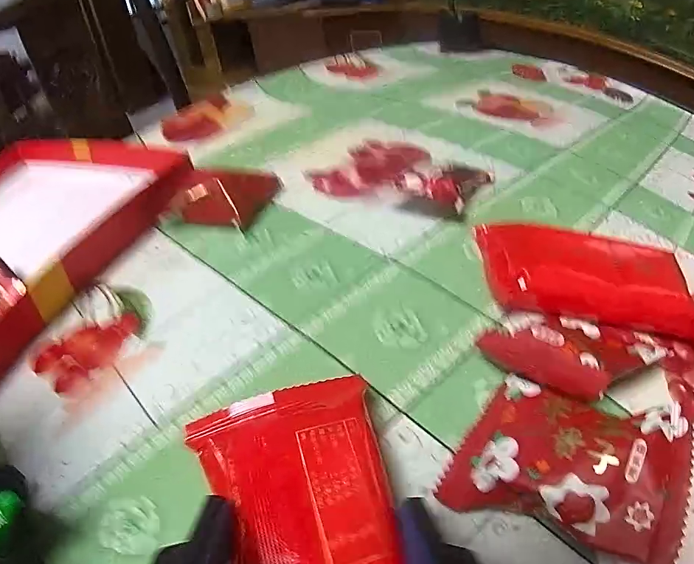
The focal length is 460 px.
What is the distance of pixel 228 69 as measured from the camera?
194.9cm

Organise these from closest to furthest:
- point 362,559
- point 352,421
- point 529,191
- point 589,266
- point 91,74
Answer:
point 362,559 → point 352,421 → point 589,266 → point 529,191 → point 91,74

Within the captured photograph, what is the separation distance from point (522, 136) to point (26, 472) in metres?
0.378

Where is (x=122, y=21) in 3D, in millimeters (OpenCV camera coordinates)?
(-1718, -2276, 2964)

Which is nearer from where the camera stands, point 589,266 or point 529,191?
point 589,266

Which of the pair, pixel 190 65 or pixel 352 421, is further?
pixel 190 65

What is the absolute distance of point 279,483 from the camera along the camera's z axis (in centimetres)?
11.4

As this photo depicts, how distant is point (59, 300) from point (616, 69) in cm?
125.9

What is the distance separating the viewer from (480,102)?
0.389 m

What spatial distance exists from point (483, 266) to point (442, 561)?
0.149 meters

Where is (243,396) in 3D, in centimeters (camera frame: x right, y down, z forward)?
(-3.9, 4.2, 16.2)

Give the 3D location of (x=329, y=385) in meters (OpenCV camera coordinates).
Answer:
(-0.006, 0.033, 0.141)

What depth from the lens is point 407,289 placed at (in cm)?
19.9

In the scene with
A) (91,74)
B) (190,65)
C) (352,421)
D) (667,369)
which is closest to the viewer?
(352,421)

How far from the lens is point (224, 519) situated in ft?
0.321

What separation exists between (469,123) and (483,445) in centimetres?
28.9

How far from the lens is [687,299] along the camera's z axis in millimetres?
159

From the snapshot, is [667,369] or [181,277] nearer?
[667,369]

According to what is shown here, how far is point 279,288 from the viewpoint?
208 millimetres

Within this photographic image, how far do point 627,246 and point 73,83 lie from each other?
819 mm

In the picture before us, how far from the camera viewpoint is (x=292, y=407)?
0.438 feet

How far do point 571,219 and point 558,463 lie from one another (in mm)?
168

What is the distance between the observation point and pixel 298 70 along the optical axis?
1.639 feet
